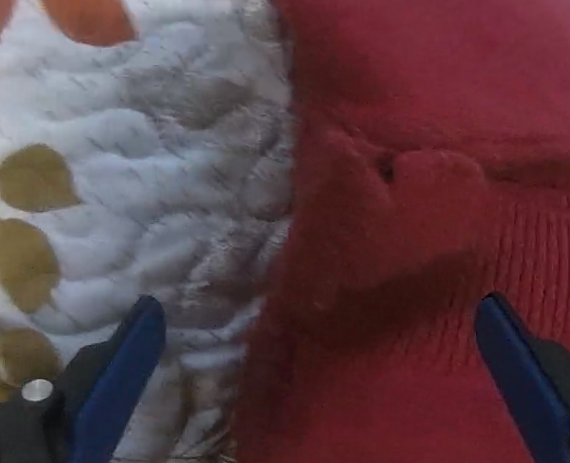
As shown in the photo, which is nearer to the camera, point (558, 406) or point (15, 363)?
point (558, 406)

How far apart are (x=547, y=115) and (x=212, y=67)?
0.15 m

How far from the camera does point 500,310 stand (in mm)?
100

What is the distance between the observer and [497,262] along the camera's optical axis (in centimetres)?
15.3

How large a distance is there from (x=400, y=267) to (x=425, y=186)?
0.03 meters

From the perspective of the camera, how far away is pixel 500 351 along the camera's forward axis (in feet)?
0.32

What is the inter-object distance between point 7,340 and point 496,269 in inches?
6.50

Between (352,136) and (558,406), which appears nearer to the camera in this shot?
(558,406)

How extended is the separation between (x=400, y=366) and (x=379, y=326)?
0.056ft

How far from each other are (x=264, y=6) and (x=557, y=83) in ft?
0.47

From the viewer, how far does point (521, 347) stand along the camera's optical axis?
0.288ft

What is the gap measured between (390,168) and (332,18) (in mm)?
57

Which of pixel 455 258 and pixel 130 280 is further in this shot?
pixel 455 258

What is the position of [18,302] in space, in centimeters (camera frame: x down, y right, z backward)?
(2.1, -7.4, -10.4)

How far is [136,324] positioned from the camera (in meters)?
0.10

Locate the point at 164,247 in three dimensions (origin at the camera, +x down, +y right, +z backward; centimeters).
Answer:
(0.5, -3.5, -12.5)

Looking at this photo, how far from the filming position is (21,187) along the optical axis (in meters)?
0.11

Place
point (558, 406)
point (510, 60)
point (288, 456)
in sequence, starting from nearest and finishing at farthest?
point (558, 406) → point (288, 456) → point (510, 60)

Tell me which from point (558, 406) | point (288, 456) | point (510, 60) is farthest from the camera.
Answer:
point (510, 60)

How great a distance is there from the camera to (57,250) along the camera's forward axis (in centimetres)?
11.1

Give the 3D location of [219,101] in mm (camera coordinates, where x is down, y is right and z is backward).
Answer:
(-41, -21, -137)

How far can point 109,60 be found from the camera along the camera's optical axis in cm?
11.7

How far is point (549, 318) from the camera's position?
0.504ft
